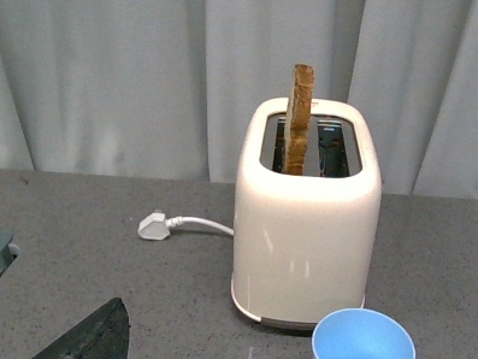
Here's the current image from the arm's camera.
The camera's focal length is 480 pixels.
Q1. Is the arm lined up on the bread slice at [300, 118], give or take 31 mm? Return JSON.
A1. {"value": false}

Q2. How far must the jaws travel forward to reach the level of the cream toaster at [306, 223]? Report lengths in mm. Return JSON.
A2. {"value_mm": 272}

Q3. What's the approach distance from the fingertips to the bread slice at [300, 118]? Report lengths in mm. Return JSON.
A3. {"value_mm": 301}

